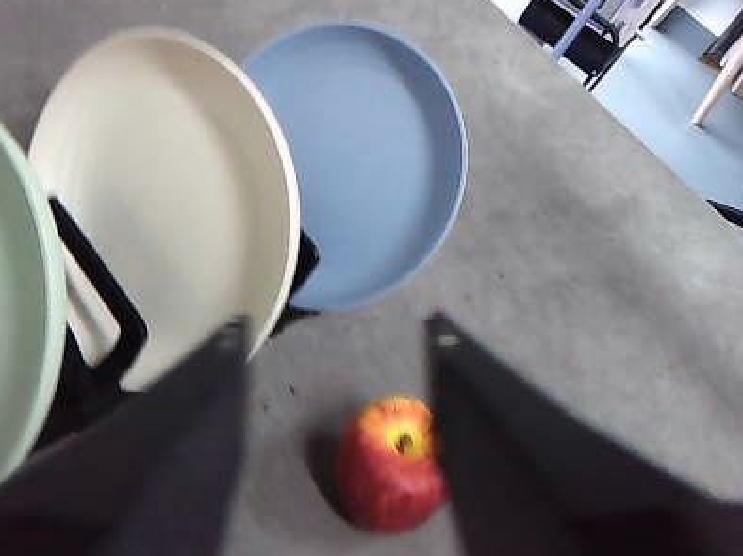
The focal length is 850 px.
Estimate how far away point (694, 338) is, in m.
0.78
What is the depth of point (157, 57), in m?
0.48
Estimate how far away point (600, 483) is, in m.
0.08
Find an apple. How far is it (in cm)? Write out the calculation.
Pixel: (389, 464)
Endpoints: (370, 401), (396, 532)
Apparent span = √((396 − 370)² + (532 − 401)²) = 134 px
Physical span ≈ 7.5 cm
Depth = focal length × physical span ÷ apparent span = 850 × 7.5 ÷ 134 = 47.6 cm
